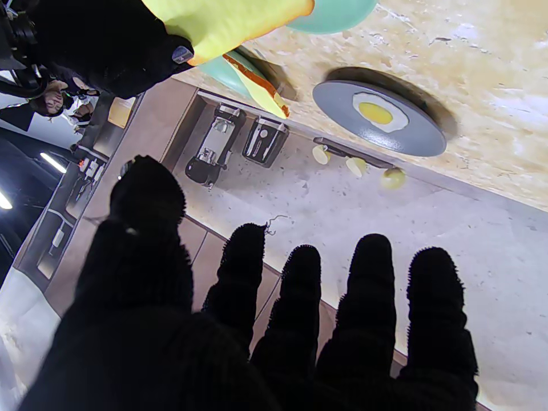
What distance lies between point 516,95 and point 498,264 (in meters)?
0.376

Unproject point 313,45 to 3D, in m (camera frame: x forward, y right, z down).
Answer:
(0.340, 0.042, -0.172)

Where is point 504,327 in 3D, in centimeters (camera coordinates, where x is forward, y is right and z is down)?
(50.6, 37.1, 19.7)

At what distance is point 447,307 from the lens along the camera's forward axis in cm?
11.2

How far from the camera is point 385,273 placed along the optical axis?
0.127 metres

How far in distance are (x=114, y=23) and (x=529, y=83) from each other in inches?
12.20

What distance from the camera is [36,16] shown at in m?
0.217

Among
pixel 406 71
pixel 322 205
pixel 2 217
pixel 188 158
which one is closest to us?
pixel 406 71

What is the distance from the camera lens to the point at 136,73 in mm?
234

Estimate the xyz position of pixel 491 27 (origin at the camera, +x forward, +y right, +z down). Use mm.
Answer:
(206, 140, -115)

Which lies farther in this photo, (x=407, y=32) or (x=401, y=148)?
(x=401, y=148)

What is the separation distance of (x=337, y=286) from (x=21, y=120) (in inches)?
112.76

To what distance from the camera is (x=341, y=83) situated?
1.148 ft

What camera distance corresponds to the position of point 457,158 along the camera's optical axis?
44.5 cm

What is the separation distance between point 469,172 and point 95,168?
0.982 metres

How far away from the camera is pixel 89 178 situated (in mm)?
957

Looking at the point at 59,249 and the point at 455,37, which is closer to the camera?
the point at 455,37

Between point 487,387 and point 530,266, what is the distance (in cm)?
20.2

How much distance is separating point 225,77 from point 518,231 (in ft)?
1.858

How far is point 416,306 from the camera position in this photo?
0.383 ft

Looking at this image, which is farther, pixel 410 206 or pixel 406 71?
pixel 410 206

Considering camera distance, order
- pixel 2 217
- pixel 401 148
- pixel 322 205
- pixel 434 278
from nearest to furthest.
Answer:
pixel 434 278 < pixel 401 148 < pixel 322 205 < pixel 2 217

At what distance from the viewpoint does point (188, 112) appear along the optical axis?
2.842 feet
